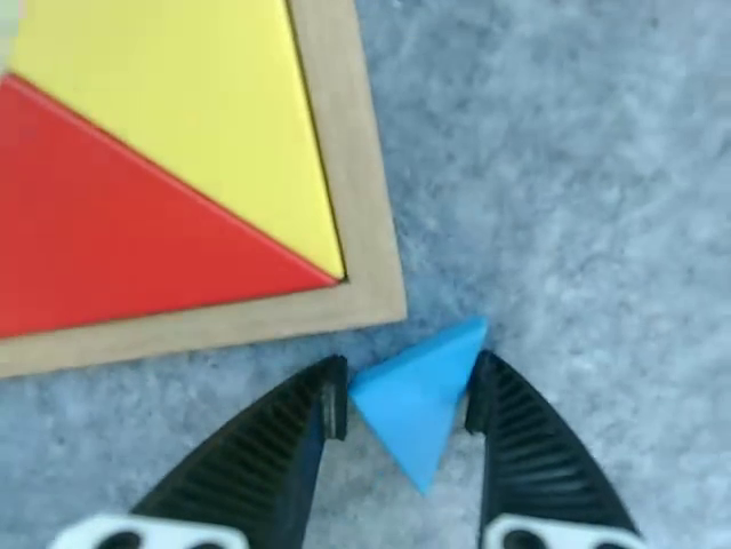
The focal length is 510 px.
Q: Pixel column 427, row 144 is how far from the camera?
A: 3.8 inches.
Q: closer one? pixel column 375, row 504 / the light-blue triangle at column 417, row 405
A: The light-blue triangle at column 417, row 405.
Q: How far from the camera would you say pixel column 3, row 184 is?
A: 3.6 inches.
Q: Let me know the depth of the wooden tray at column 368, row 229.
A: 3.8 inches.
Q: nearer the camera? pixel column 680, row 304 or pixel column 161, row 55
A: Pixel column 161, row 55.
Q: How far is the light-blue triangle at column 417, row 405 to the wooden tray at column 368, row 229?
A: 1.6 inches.
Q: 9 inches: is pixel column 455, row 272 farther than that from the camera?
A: No.
